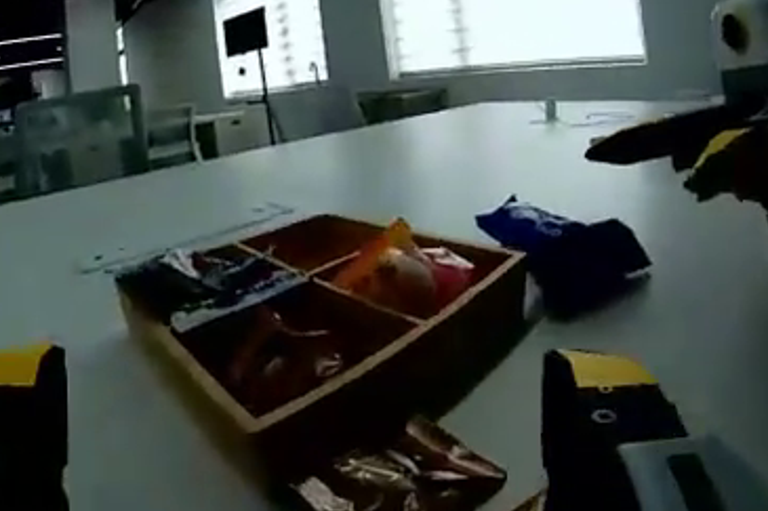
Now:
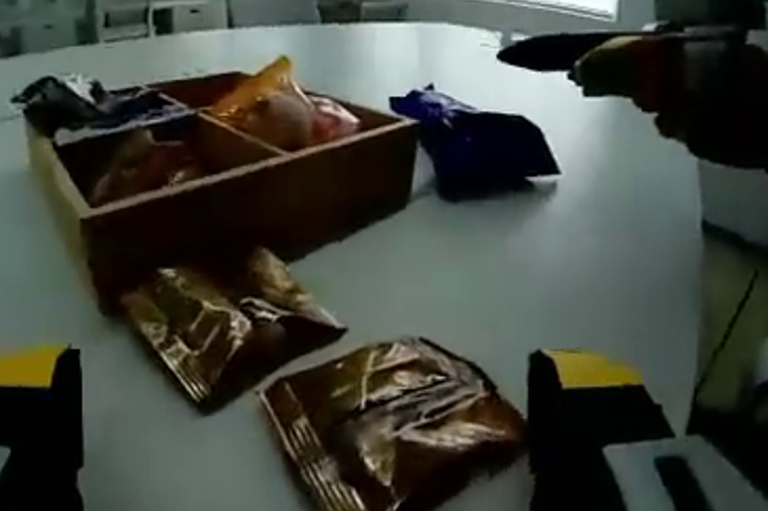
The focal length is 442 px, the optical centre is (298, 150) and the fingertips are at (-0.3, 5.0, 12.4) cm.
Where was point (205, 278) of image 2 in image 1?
[372, 458]
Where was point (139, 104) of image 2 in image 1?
[248, 274]
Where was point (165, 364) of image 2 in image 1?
out of view
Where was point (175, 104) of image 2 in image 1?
[284, 268]
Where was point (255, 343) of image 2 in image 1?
out of view
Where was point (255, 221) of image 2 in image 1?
[404, 392]
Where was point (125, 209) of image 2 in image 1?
[292, 415]
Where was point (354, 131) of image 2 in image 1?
[473, 279]
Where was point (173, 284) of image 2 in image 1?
[346, 471]
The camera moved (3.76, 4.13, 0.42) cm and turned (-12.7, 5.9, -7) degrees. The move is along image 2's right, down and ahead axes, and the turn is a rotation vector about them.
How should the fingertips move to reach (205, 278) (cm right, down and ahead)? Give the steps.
Match in image 1: (372, 458)
Lens distortion: too large to triangulate
Estimated depth: about 16.5 cm
Right of the camera: about -3.6 cm
Down from the camera: about 5.0 cm
Offset = (right, down, depth) - fingertips = (-3.6, 5.0, 16.5) - (-0.3, 5.0, 12.4) = (-3.3, 0.0, 4.1) cm
Between the fingers? no
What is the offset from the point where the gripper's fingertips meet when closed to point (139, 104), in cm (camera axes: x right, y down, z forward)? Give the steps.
Match in image 1: (248, 274)
Lens distortion: too large to triangulate
Estimated depth: about 27.4 cm
Right of the camera: about -10.3 cm
Down from the camera: about -3.0 cm
Offset = (right, down, depth) - fingertips = (-10.3, -3.0, 27.4) - (-0.3, 5.0, 12.4) = (-10.0, -8.0, 15.0) cm
Between the fingers? no
